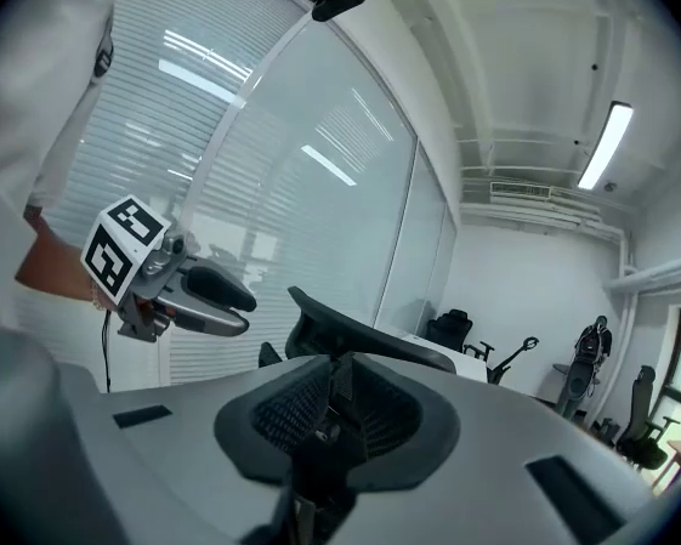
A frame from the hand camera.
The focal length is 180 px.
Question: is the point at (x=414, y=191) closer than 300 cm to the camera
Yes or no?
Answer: yes

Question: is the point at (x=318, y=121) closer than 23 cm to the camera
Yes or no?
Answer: no

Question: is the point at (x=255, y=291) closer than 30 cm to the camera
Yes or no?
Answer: no

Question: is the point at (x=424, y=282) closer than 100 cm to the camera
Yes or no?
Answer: no

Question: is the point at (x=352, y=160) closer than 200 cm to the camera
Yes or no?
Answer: yes

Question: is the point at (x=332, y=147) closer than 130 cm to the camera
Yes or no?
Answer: yes

